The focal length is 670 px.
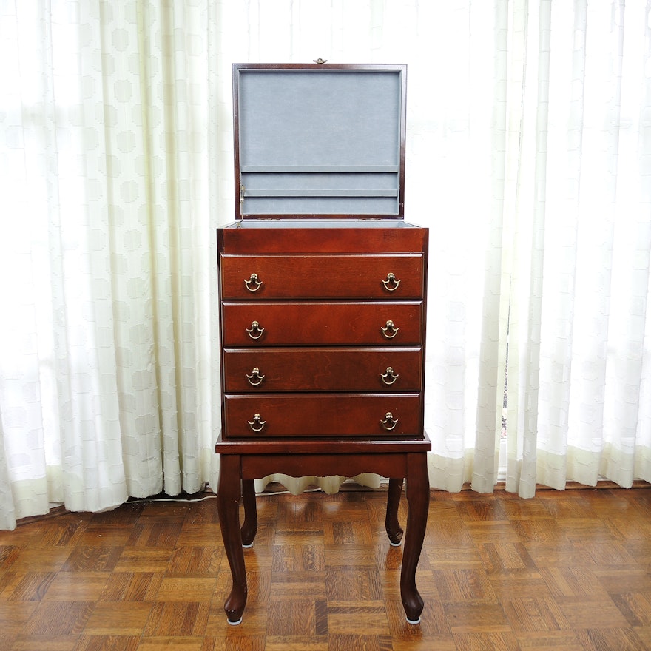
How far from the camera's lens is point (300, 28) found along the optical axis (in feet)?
8.57

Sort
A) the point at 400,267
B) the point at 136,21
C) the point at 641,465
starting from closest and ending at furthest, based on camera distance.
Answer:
the point at 400,267 → the point at 136,21 → the point at 641,465

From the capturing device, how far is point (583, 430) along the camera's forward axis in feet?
9.60

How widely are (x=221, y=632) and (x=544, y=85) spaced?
2243 millimetres

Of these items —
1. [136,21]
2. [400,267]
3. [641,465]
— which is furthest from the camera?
[641,465]

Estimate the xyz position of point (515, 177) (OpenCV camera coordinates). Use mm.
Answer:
(771, -598, 2725)

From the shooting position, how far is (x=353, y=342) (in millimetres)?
1919

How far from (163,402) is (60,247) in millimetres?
729

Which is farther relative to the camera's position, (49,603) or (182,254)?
(182,254)

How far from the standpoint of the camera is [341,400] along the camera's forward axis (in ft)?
6.37

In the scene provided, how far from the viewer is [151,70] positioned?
2.53m

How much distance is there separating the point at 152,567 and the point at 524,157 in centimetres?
209

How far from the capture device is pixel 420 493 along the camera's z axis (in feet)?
6.51

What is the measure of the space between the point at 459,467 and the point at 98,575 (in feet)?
4.85

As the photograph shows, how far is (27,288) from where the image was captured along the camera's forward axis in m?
2.56

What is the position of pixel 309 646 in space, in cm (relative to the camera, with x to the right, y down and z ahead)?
(-5, 92, 194)

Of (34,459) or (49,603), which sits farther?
(34,459)

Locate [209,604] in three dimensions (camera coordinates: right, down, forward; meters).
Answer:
(-0.37, 0.89, 2.13)

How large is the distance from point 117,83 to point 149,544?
5.63ft

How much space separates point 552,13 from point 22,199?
2150 millimetres

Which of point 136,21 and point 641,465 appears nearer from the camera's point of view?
point 136,21

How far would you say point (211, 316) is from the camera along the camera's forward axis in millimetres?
2721

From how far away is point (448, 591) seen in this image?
2195 millimetres
